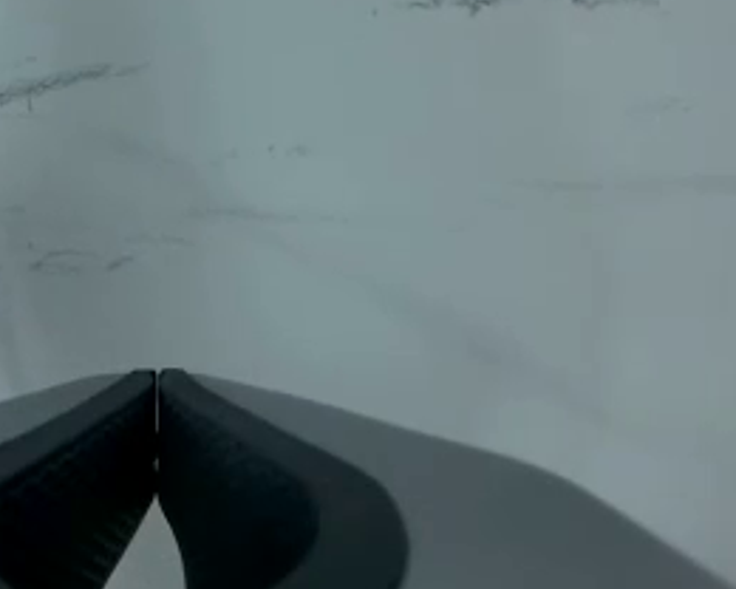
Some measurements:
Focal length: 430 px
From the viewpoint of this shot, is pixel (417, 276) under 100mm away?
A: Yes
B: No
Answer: B
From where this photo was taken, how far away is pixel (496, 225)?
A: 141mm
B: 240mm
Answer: B
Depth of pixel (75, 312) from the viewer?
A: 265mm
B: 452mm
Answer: A
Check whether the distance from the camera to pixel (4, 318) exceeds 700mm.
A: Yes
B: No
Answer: B
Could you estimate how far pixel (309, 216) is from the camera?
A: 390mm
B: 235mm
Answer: B
